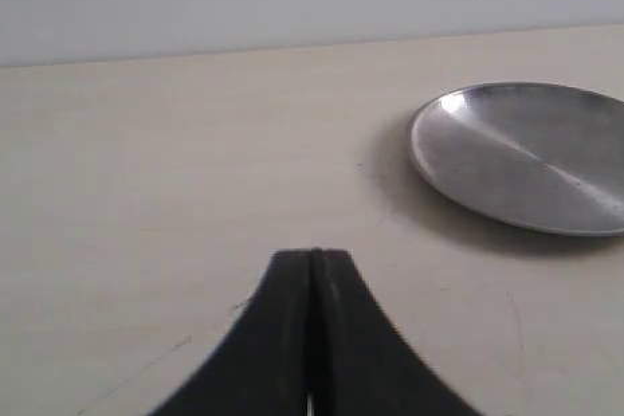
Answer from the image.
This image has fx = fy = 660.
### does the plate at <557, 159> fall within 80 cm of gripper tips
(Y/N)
Y.

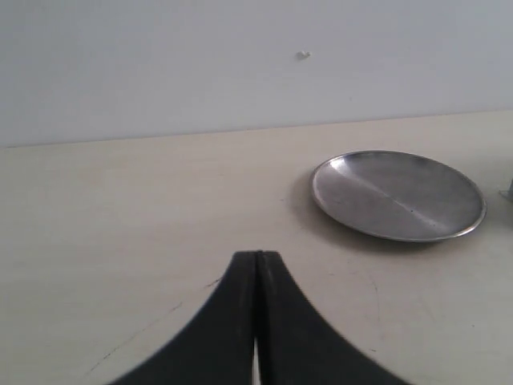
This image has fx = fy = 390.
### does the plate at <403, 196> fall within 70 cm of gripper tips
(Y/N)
Y.

